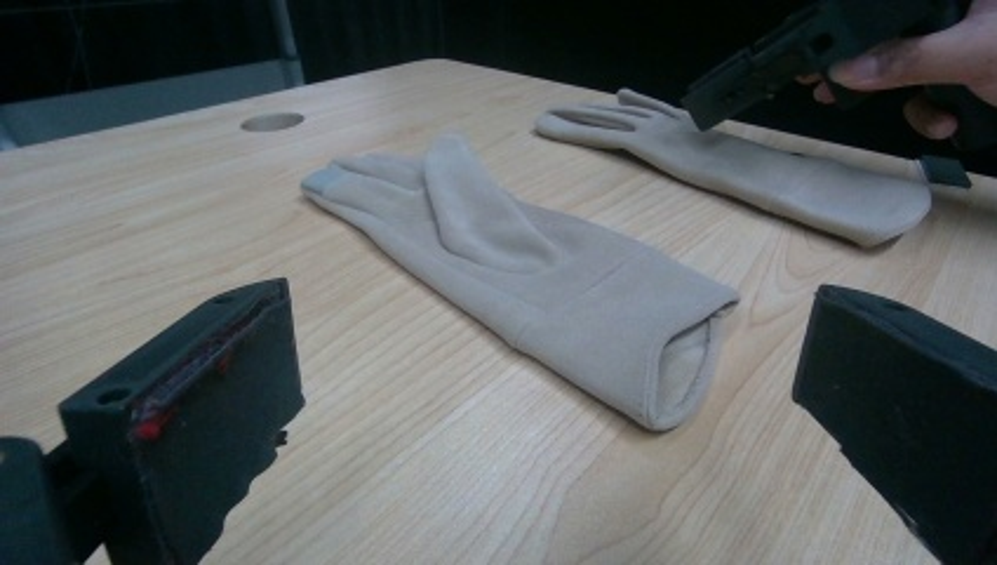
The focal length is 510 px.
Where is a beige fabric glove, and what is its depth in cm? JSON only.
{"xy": [859, 205], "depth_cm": 27.0}
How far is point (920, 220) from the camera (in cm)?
25.9
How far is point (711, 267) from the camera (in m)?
0.237
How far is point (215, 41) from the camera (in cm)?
145.3
